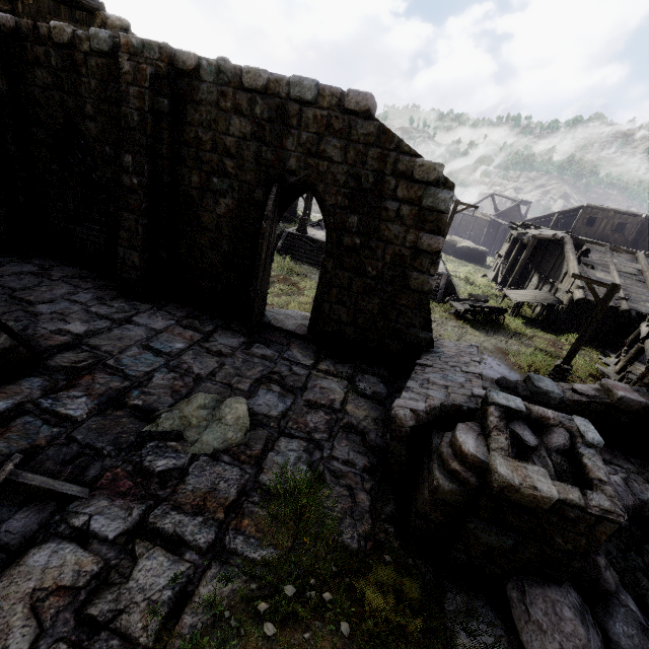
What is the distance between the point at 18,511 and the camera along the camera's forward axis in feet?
12.7

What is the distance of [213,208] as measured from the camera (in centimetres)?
856

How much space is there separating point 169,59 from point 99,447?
8.24 meters

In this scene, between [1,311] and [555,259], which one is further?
[555,259]

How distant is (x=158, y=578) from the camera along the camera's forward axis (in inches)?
141

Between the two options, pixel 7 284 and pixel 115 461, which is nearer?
pixel 115 461

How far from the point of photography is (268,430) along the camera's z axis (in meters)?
5.84

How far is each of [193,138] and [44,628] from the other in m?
8.98

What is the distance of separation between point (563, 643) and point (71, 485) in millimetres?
6078

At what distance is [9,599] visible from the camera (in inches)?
125

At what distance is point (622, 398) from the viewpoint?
24.9ft

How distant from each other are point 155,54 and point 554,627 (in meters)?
12.0

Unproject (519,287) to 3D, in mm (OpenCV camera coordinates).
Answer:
(17652, -3347, 29344)

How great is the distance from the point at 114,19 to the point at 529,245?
27266 millimetres

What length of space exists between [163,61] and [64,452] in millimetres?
8211

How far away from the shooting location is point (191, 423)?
5477 millimetres

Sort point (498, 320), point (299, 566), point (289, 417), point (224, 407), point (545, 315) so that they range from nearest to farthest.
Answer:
point (299, 566) → point (224, 407) → point (289, 417) → point (498, 320) → point (545, 315)

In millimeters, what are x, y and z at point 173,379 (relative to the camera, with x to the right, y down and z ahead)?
(-3006, 1103, 6477)

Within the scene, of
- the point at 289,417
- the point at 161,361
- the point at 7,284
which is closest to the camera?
the point at 289,417

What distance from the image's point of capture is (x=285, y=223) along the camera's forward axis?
35375 millimetres

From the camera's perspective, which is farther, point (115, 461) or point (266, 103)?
point (266, 103)

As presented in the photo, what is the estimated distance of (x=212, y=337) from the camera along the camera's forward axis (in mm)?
8234

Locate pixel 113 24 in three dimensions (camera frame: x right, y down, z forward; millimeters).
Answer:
(-7997, -11334, 12273)
